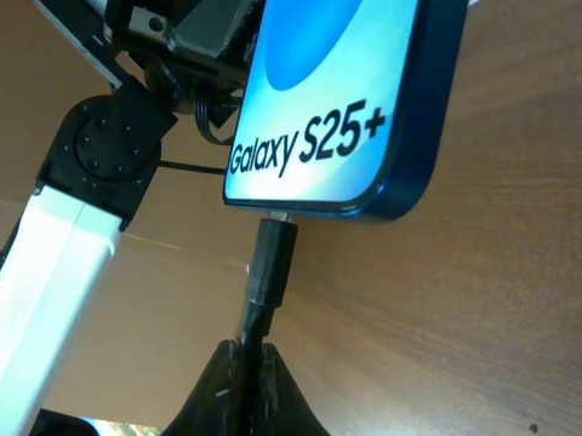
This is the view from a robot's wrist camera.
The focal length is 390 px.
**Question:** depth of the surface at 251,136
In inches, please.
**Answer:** Estimated at 4.3 inches.

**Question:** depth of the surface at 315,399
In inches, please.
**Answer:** Estimated at 22.0 inches.

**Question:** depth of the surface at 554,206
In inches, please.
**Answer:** Estimated at 13.5 inches.

